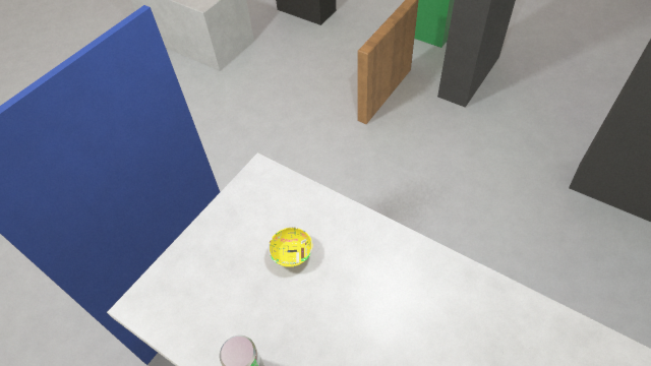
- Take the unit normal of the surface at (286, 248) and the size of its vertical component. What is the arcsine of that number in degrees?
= 89
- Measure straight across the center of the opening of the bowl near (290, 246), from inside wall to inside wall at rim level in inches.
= 3.7
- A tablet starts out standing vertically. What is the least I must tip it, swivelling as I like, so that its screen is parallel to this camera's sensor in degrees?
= 53
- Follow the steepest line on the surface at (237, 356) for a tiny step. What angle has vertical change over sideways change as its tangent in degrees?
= 0
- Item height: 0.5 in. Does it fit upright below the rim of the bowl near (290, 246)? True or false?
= True.
